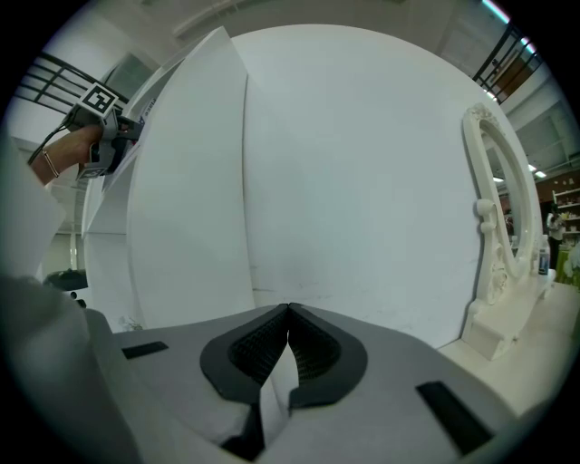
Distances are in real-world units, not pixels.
Point 397,150 and point 279,112 sit about 347 millimetres from each other.
Of point 397,150 and point 214,231, the shallower in depth is point 214,231.
From where the picture was taken, point 405,305 is about 250 millimetres away.
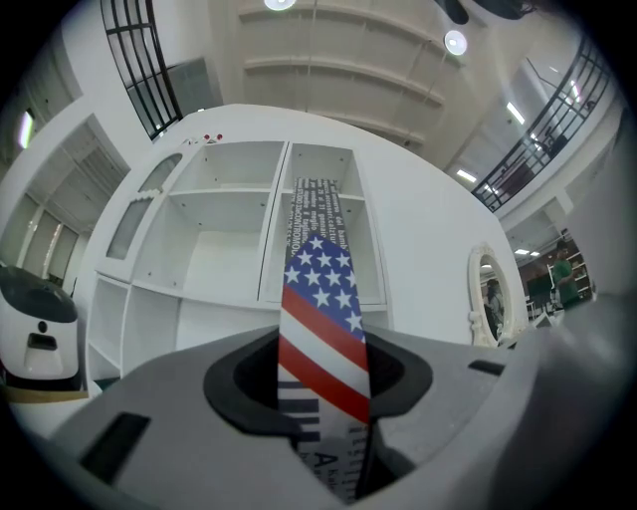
Point 309,281 and point 243,343 sit about 55 millimetres from each other.
Of point 433,262 and point 243,343, the shallower in depth is point 243,343.
From where the picture was taken, point 356,251 is about 491 millimetres away.
